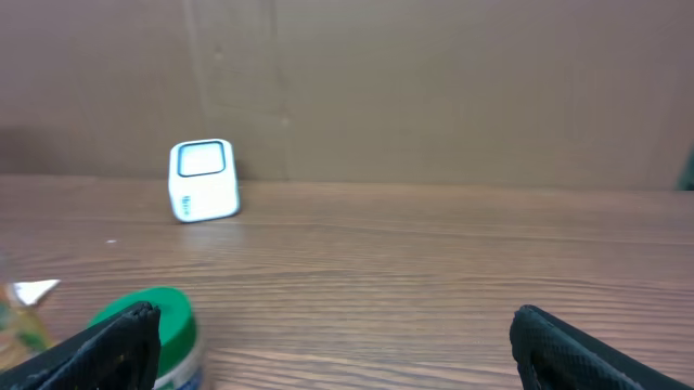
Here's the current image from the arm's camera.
The camera sees the spot at (x=474, y=281) at a depth of 0.386 m.
From the viewpoint of this photo, the spot at (x=660, y=179) is 0.560 m away.
In camera coordinates, the spot at (x=181, y=221) has a depth of 0.517 m.
Measured point to point, the spot at (x=181, y=221) and the spot at (x=660, y=179) are 0.753 m apart.
Seen from the camera, of the spot at (x=17, y=338) and the spot at (x=42, y=205) the further one is the spot at (x=42, y=205).
The segment joining the spot at (x=537, y=293) and the spot at (x=17, y=338) has a length of 0.452 m.
The Euclidean distance from the spot at (x=474, y=281) to the spot at (x=367, y=30) measures 0.382 m.
Looking at the spot at (x=367, y=30) and the spot at (x=537, y=293), what sits nearer the lens is the spot at (x=537, y=293).
